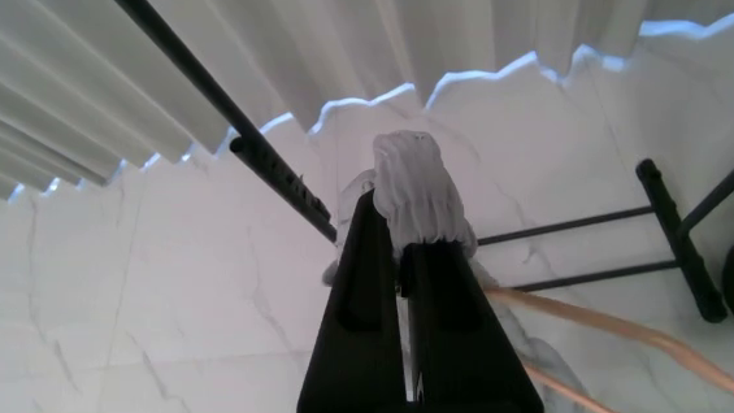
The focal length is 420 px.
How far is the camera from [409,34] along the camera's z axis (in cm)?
115.7

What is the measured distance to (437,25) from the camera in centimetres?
118.4

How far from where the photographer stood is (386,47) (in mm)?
1242

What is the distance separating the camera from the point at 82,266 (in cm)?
152.2

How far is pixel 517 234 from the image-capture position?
3.679ft

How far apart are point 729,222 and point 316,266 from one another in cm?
104.3

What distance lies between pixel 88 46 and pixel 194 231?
0.64 meters

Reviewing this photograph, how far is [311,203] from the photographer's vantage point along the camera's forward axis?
0.70 meters

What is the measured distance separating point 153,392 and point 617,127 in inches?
60.94

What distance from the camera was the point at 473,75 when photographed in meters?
1.36

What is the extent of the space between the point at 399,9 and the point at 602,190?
70.7 centimetres

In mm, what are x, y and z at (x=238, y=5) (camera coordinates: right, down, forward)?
(-325, -509, 1055)

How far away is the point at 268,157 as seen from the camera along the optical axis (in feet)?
1.88

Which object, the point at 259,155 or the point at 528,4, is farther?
the point at 528,4

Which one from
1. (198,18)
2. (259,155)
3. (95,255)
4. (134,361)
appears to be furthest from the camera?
(95,255)

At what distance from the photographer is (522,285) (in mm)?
1069

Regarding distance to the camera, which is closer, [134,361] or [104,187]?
[134,361]

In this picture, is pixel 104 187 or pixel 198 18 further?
pixel 104 187

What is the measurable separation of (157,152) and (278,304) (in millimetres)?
769

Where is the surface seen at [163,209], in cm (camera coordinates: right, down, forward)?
(-74.6, 1.2, 151.5)

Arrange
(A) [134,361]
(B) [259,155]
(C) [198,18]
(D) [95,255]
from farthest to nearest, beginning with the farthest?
(D) [95,255]
(A) [134,361]
(C) [198,18]
(B) [259,155]

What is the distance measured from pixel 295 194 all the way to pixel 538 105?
92.0 centimetres

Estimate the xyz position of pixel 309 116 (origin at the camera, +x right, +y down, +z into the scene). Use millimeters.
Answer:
(-193, -308, 1434)
